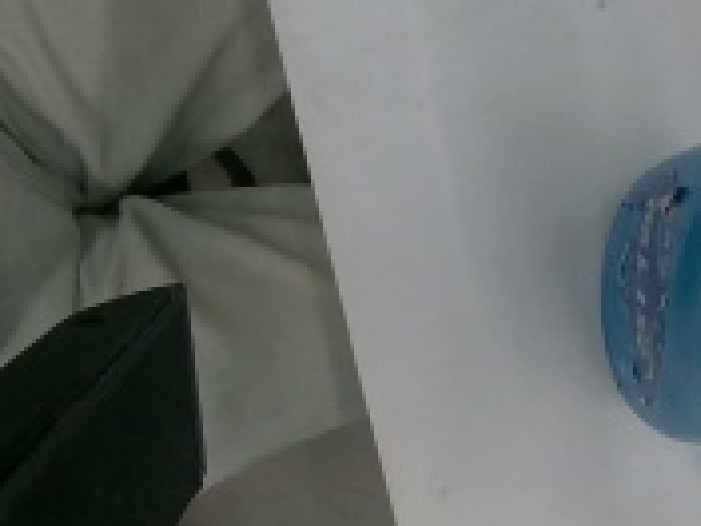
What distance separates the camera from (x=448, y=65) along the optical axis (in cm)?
32.3

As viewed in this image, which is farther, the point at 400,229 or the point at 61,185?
the point at 61,185

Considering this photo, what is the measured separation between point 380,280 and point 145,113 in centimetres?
22.8

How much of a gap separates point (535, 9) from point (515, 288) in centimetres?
10.4

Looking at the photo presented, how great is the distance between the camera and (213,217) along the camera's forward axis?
1.674 ft

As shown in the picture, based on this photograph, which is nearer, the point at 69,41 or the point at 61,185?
the point at 69,41

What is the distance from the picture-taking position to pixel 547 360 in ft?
1.027

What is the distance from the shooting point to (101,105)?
48.9cm

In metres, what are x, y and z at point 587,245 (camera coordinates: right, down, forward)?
(0.088, -0.007, 0.312)

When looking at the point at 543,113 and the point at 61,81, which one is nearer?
the point at 543,113

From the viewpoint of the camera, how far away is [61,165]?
50.8 centimetres

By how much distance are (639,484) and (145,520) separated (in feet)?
0.851

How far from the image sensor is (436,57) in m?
0.323

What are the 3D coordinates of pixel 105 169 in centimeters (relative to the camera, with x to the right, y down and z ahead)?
(-13.2, -5.2, 51.2)

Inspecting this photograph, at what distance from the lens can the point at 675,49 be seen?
0.308 meters

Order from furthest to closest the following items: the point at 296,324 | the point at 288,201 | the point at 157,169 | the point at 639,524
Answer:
the point at 157,169, the point at 288,201, the point at 296,324, the point at 639,524

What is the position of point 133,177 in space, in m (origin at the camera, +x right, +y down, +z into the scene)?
(-0.122, -0.049, 0.529)

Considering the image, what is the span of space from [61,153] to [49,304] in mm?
95

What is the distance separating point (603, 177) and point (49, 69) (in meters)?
0.302

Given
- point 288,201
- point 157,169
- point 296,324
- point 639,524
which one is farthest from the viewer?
point 157,169

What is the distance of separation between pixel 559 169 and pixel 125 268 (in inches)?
9.99

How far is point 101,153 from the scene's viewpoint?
506 millimetres

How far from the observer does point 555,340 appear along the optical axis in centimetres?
31.3
